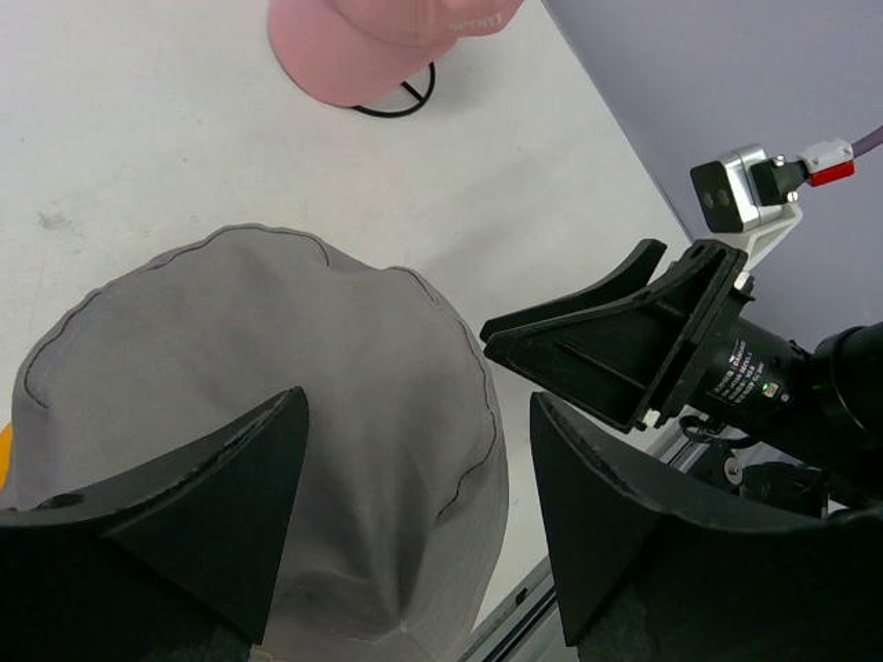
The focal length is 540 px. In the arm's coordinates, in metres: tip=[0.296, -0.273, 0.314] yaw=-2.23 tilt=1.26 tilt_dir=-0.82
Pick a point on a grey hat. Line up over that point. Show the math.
Grey hat: pixel (250, 313)
Going straight down, the gripper lands at: (397, 410)
Gap right in the image ≈ -0.044 m
Gap up in the image ≈ 0.027 m
Image right, in the arm's axes = (cos(yaw), sin(yaw)) = (cos(-2.23), sin(-2.23)) = (-0.612, -0.790)
Image up, in the arm's axes = (-sin(yaw), cos(yaw)) = (0.790, -0.612)
Move = gap right × image right + gap up × image up = -0.044 × (-0.612, -0.790) + 0.027 × (0.790, -0.612) = (0.048, 0.018) m
Target = tip + move = (0.296, -0.273) + (0.048, 0.018) = (0.344, -0.255) m
Distance to move = √(0.048² + 0.018²) = 0.051 m
Lined up to begin with (within 0.02 m)? 0.051 ≥ 0.02, so no
